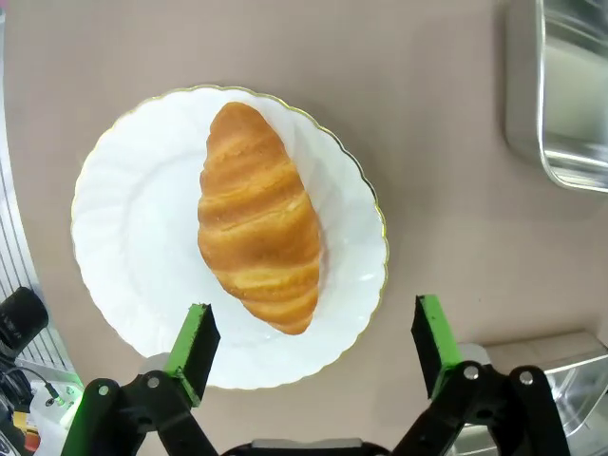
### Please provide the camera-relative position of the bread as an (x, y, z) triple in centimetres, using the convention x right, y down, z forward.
(-2.3, -0.3, 17.1)

